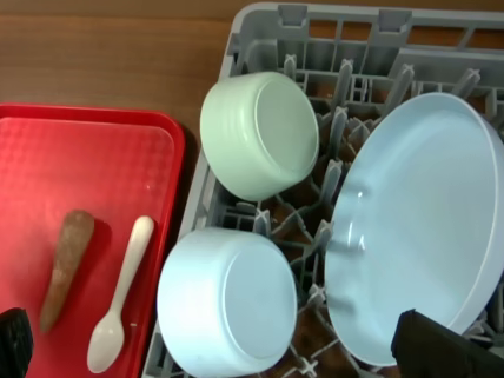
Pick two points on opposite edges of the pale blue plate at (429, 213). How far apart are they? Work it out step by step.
True size ≈ 17.1 cm
Edges: (370, 364), (469, 106)
Size in the image = √((469 - 370)² + (364 - 106)²) = 276 px
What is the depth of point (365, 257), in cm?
32.9
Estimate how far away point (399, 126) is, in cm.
30.1
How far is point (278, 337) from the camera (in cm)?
28.7
